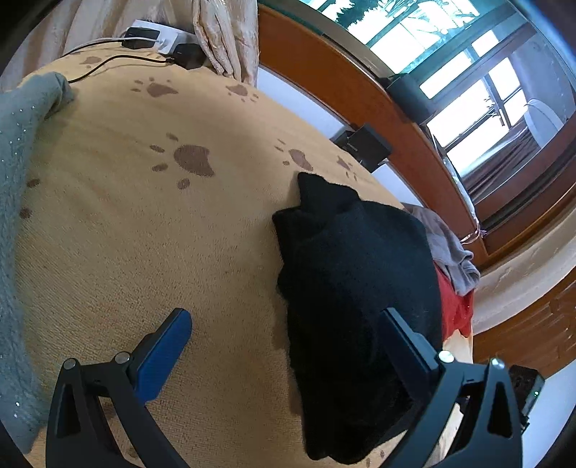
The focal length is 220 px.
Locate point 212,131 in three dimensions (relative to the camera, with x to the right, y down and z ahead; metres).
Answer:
(-0.077, -0.122, 0.208)

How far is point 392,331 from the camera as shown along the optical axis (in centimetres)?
8.9

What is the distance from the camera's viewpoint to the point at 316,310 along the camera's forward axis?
0.410 ft

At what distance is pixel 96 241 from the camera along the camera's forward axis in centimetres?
9.7

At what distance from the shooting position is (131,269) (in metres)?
0.105

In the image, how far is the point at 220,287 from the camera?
0.136 m

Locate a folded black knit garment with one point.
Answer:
[356, 288]

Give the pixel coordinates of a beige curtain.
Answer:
(223,32)

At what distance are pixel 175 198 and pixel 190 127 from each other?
10.1 cm

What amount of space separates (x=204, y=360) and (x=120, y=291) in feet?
0.198

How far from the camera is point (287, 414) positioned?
0.113 meters

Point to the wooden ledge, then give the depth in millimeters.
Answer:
(345, 83), 323 millimeters

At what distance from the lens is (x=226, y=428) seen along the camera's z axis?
0.293 ft

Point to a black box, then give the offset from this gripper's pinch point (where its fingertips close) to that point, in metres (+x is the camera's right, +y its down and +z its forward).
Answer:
(364, 145), offset (0.164, -0.237, 0.270)

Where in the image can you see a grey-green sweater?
(18, 172)

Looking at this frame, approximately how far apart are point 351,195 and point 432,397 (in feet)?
0.782

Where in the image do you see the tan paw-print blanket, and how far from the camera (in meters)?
(151, 230), 0.124 meters

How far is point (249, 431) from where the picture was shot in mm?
95

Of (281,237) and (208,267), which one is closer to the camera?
(208,267)

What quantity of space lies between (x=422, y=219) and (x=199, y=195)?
1.660 feet

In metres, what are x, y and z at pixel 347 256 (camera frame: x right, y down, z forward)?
(0.042, 0.008, 0.143)

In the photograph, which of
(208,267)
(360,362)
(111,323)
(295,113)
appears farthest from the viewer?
(295,113)

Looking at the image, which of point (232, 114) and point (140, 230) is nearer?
point (140, 230)
